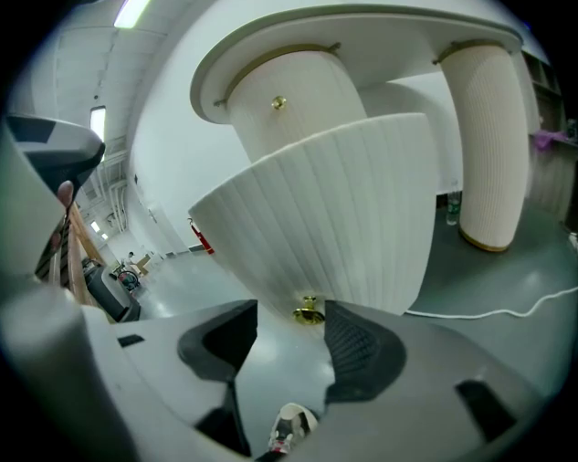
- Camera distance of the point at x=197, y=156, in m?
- About 0.991 metres from the camera.
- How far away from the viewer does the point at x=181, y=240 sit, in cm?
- 206.2 centimetres from the camera.
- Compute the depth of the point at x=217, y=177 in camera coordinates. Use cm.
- The camera is 104.1 centimetres from the point at x=217, y=177.
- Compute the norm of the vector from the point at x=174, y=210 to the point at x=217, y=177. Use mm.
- The distance is about 1185 millimetres.
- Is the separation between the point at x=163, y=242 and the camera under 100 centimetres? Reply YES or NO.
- NO
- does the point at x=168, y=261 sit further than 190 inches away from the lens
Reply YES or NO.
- NO
